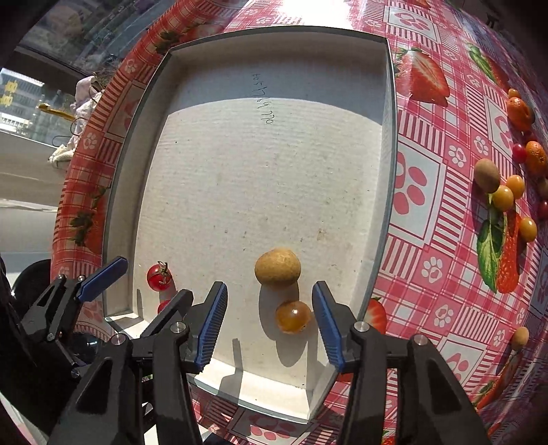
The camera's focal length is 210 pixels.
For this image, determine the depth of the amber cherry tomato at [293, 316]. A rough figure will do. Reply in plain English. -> I'd say 0.12 m.
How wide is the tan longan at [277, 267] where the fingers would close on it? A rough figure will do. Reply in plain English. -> Close to 0.03 m.
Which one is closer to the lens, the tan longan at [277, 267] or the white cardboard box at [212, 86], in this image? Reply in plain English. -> The tan longan, by the look of it.
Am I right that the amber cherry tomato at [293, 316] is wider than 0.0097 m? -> yes
